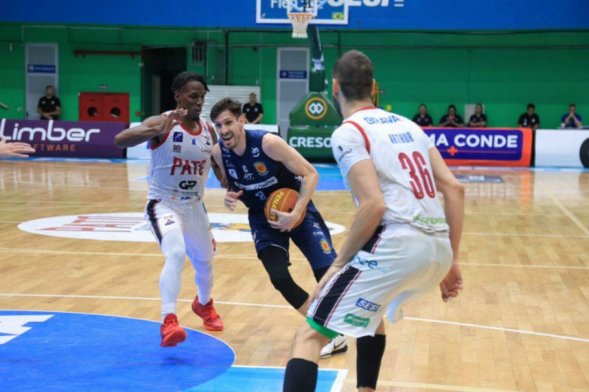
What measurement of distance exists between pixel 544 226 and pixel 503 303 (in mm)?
5345

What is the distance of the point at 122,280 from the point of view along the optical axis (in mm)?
8064

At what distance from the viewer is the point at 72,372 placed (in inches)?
203

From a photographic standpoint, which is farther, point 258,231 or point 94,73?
point 94,73

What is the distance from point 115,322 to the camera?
6416mm

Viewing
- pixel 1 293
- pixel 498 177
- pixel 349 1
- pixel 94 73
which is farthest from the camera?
pixel 94 73

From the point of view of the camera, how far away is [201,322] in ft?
21.5

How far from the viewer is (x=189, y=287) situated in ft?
25.9

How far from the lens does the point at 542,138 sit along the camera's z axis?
23074mm

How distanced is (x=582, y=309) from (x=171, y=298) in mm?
3802

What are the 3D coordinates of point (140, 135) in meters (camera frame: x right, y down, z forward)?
(-1.11, -0.43, 5.69)

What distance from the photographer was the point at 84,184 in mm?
16517

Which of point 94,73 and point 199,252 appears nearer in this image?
point 199,252

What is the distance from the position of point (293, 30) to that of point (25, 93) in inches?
504

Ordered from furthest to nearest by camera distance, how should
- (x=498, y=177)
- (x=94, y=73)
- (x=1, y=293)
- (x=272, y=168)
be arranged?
(x=94, y=73)
(x=498, y=177)
(x=1, y=293)
(x=272, y=168)

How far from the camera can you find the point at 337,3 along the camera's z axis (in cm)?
2363

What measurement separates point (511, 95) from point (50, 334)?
24090 mm

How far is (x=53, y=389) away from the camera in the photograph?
4822mm

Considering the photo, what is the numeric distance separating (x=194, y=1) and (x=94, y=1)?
129 inches

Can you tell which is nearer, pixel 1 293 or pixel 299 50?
pixel 1 293

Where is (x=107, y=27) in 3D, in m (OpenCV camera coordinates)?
(-6.83, -6.16, 28.95)

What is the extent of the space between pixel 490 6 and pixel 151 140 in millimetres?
20586

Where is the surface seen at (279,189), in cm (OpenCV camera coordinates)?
(-11, -5, 566)
